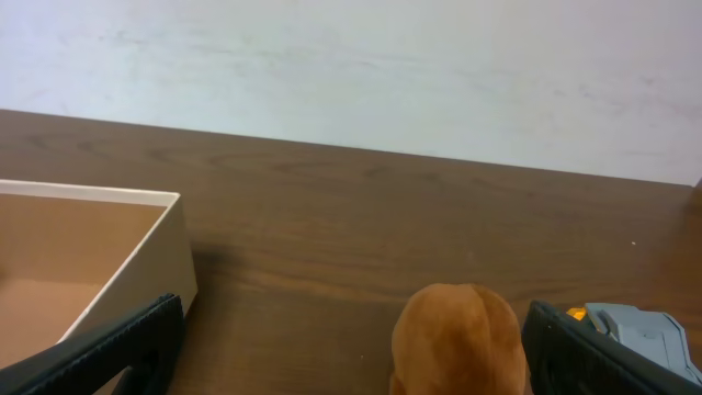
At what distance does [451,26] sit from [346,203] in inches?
11.78

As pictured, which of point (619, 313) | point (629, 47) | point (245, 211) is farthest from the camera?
point (629, 47)

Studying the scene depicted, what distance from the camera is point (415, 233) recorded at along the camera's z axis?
416mm

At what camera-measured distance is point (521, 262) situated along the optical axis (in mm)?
386

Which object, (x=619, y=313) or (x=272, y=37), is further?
(x=272, y=37)

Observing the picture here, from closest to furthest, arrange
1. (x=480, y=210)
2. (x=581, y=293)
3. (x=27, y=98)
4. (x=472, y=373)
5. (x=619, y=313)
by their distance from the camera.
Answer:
1. (x=472, y=373)
2. (x=619, y=313)
3. (x=581, y=293)
4. (x=480, y=210)
5. (x=27, y=98)

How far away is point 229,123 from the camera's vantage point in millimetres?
612

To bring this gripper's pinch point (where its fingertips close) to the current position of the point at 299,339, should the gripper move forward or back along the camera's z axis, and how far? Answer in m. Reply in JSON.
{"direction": "forward", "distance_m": 0.186}

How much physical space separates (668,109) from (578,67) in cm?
16.2

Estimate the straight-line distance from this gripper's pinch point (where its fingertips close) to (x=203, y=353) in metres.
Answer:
0.217

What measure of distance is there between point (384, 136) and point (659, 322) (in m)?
0.438

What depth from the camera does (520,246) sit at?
1.352 ft

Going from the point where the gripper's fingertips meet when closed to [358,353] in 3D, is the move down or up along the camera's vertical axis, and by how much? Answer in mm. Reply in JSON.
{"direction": "down", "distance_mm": 87}

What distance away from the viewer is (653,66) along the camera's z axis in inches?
20.28

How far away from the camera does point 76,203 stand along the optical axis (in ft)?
0.843

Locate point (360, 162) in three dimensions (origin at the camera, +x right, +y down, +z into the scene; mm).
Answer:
(20, -52, 563)

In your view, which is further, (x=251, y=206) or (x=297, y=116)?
(x=297, y=116)

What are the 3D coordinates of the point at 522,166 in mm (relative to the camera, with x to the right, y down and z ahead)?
(300, -51, 607)

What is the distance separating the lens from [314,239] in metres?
0.390

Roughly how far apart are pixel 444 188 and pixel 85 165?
50.7 cm

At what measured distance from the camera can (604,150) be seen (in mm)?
582

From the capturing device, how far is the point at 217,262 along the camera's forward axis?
347 mm

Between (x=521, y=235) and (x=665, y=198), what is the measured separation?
0.315 meters

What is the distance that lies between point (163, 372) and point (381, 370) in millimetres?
209

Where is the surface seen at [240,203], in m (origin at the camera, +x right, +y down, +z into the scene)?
(-0.132, 0.009, 0.440)

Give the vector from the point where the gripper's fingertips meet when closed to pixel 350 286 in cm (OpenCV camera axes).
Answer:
(0.3, 5.1, 24.0)

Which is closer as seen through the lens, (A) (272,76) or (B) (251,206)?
(B) (251,206)
